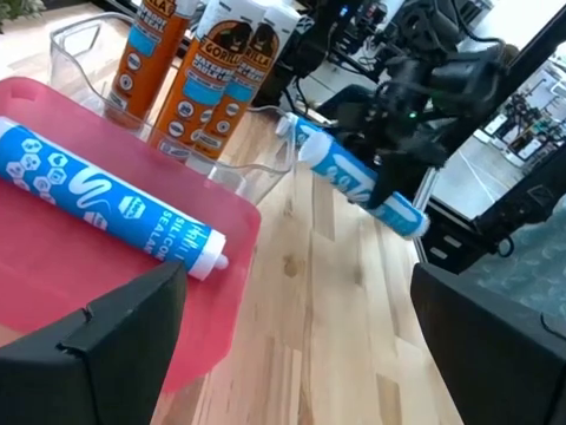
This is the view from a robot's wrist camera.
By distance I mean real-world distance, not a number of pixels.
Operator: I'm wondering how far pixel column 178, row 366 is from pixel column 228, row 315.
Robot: 2.1 inches
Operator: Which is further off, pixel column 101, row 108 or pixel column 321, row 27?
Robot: Pixel column 321, row 27
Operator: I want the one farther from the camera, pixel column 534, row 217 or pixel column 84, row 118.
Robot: Pixel column 534, row 217
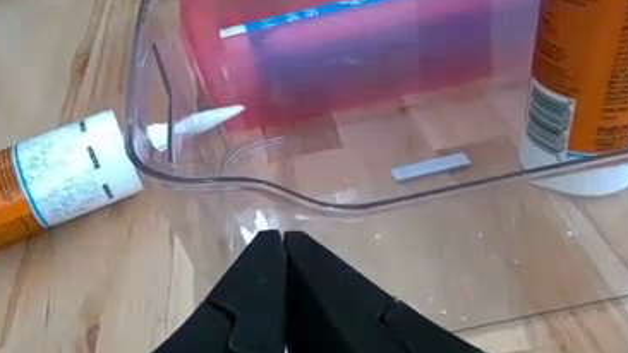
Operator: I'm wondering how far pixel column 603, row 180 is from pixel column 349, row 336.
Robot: 9.2 inches
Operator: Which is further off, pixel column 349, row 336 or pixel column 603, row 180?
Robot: Pixel column 603, row 180
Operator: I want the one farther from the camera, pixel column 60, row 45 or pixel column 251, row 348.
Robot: Pixel column 60, row 45
